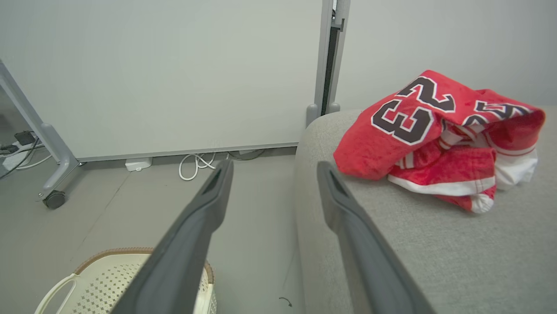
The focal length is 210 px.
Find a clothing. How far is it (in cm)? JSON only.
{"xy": [445, 135], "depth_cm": 24.0}
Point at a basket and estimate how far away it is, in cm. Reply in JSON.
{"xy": [101, 278], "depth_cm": 44.0}
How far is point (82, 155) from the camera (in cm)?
80.4
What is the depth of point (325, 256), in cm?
27.2
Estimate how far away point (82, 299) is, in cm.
40.6
